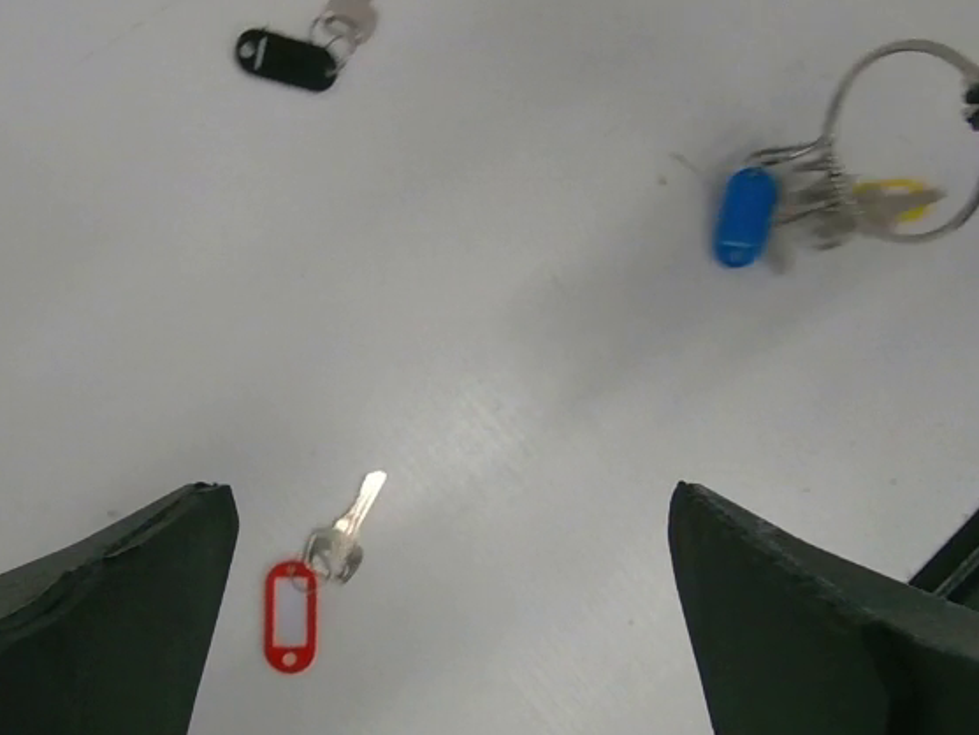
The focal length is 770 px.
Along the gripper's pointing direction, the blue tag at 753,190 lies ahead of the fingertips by 242 millimetres.
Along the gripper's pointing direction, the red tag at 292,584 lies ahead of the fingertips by 73 millimetres.
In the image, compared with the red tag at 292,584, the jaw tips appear higher.
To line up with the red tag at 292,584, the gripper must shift left.
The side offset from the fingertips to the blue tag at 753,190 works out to 147 millimetres right.
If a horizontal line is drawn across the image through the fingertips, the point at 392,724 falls below it.
